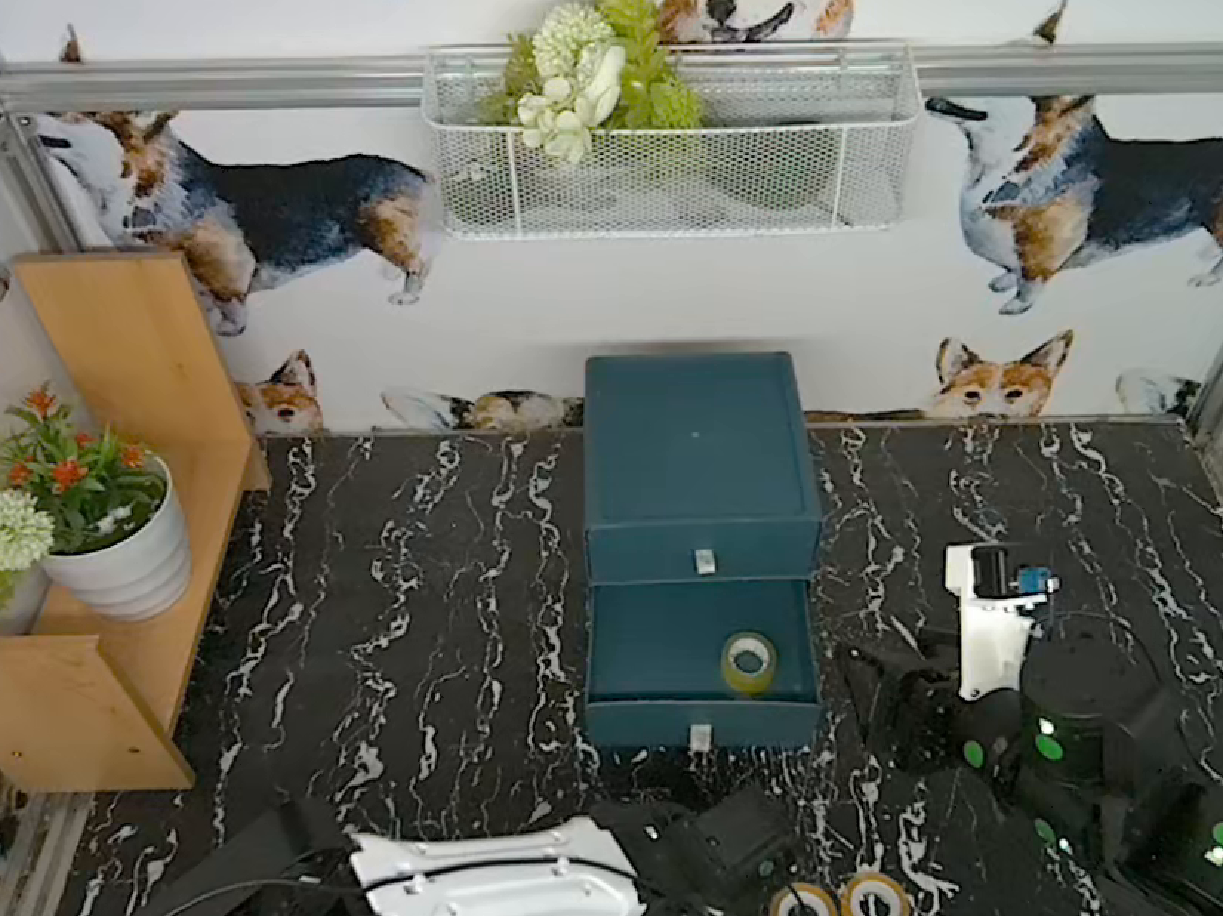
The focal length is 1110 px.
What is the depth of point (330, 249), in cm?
109.4
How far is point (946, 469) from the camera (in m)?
1.21
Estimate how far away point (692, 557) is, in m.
0.89
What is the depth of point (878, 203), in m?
0.96
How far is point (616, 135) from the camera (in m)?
0.85
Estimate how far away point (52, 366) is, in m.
1.05
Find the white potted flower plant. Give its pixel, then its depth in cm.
(43, 497), 88.6 cm
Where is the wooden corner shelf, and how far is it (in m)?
(74, 700), 0.834 m
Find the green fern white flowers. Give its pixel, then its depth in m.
(582, 70), 0.807 m
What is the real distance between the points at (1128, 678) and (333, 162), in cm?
81.8
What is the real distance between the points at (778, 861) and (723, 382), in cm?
42.7
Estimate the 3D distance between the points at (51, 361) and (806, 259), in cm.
73.7
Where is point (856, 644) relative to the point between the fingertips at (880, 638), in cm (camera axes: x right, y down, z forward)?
-2.4, 0.0, -3.9
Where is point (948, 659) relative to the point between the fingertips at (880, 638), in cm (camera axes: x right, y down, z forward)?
2.0, 0.3, -9.4
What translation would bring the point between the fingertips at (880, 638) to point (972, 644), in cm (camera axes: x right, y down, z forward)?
3.3, -0.7, -10.0
